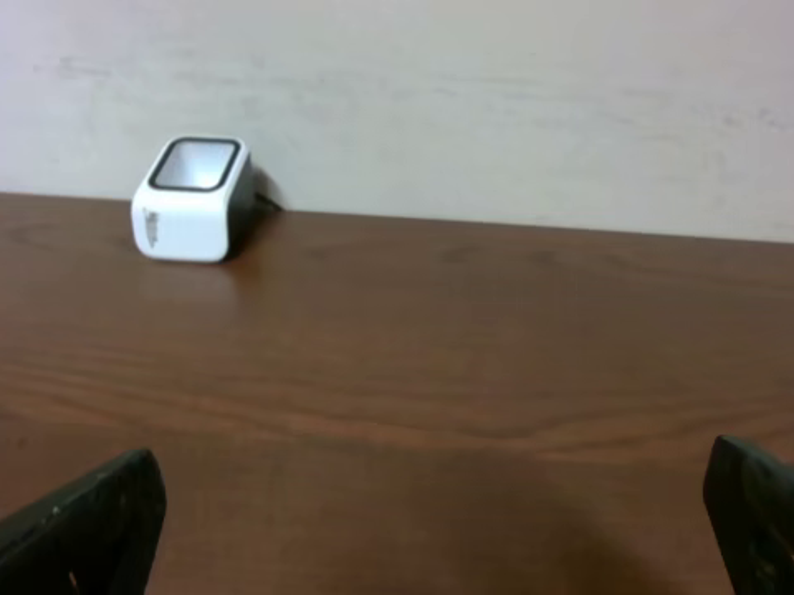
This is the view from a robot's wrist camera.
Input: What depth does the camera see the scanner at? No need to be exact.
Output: 0.47 metres
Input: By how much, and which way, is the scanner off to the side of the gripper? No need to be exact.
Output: 0.21 metres left
